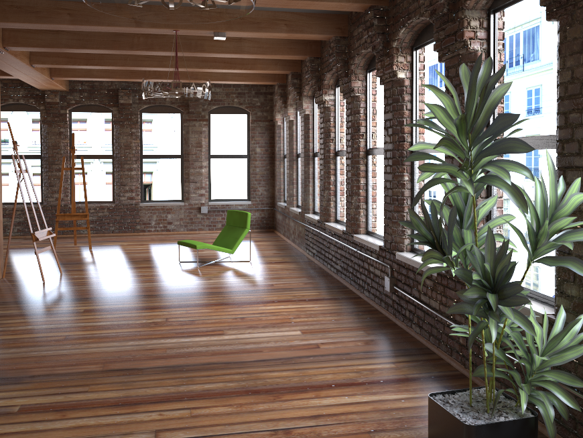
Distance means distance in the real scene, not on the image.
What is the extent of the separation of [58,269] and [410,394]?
21.0 feet

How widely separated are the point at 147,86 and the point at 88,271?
3353mm

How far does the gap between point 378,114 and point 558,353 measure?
433cm

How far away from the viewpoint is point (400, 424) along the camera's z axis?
3.66 m

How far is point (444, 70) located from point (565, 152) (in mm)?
2094

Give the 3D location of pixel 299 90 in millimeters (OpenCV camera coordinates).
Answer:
(144, -2199, 10082)

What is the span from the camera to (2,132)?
12.6 m

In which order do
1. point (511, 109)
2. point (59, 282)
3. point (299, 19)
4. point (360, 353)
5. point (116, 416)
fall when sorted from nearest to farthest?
point (116, 416) → point (511, 109) → point (360, 353) → point (299, 19) → point (59, 282)

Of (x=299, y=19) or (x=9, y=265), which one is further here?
(x=9, y=265)

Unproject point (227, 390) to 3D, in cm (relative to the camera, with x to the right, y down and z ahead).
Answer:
(-44, 118, 422)

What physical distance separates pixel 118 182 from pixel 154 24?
6.74 m

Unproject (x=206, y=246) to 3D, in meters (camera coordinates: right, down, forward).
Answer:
(-1.27, 0.41, 9.00)

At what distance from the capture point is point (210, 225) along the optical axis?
43.9ft

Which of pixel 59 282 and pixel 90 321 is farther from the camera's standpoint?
pixel 59 282

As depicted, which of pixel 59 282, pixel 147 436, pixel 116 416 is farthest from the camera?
pixel 59 282

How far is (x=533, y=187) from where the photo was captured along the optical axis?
3.83 m

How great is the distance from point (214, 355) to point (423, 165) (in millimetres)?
2898

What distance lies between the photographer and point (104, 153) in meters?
13.0

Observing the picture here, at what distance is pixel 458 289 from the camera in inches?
180

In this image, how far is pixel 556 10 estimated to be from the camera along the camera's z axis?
324cm

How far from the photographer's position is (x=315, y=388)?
13.9 feet

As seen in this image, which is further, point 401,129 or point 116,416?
point 401,129

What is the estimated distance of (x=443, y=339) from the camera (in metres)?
4.87
